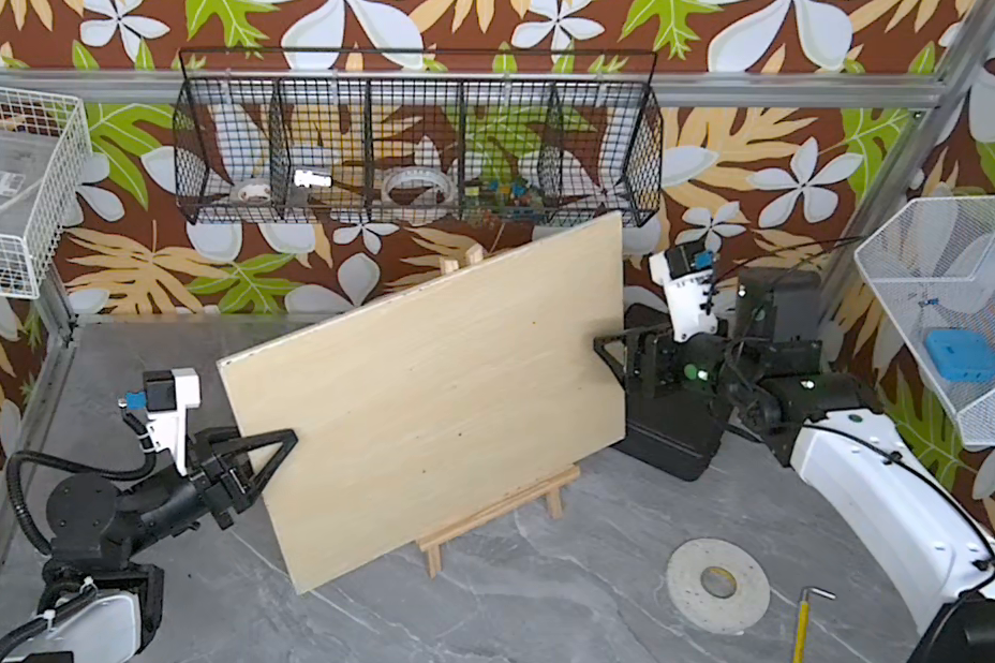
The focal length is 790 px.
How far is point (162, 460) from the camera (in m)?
0.715
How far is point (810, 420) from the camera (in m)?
0.598
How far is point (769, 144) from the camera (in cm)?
102.3
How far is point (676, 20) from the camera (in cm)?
90.6
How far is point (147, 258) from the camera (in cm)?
117.8
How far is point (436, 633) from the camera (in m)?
0.919
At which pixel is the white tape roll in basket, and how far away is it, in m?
(414, 185), 1.000 m
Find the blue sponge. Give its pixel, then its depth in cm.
(967, 355), 83.2 cm
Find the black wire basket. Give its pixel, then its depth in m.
(373, 133), 0.986 m
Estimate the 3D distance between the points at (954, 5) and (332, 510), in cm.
90.1
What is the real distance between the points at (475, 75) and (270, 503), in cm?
54.8
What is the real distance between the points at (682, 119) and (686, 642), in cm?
64.5
